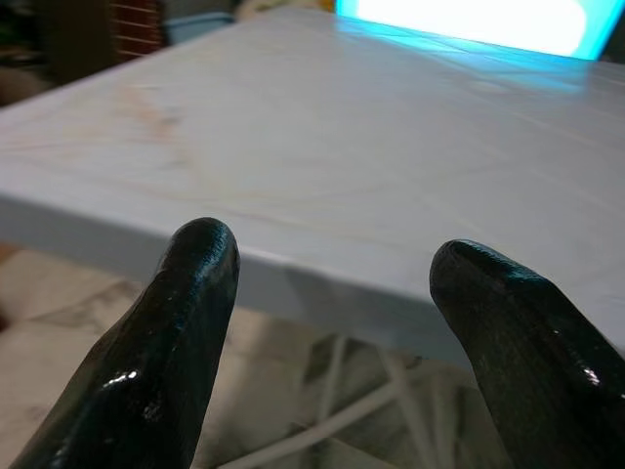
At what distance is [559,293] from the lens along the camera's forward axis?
0.071 meters

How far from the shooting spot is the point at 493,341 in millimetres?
76

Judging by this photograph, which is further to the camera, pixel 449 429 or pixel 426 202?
pixel 449 429

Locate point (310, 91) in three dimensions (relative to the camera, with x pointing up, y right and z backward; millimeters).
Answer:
(139, -5, -387)

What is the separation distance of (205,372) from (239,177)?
179 millimetres

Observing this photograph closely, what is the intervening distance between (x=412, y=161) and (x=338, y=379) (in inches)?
29.08

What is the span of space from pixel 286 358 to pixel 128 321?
92.1 cm

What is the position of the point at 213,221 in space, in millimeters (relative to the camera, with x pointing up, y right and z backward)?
(3, -25, -98)

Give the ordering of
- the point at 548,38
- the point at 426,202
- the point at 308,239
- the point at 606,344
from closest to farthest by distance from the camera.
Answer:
the point at 606,344 < the point at 308,239 < the point at 426,202 < the point at 548,38

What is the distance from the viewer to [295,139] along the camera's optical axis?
293 millimetres

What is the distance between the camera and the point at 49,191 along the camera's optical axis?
210 mm

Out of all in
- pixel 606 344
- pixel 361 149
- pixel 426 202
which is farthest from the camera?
pixel 361 149

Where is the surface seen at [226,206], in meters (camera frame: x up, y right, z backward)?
(0.015, -0.048, -0.215)

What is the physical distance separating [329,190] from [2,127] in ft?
0.718

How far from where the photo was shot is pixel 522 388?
67 millimetres

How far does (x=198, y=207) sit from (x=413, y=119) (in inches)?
8.96

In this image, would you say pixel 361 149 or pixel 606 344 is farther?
pixel 361 149

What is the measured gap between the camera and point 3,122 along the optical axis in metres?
0.265

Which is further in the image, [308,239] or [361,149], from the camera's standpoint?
[361,149]

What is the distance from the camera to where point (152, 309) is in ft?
0.209

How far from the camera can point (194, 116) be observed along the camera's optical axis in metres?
0.308

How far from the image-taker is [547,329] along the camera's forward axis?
0.209 feet

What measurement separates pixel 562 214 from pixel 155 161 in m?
0.258
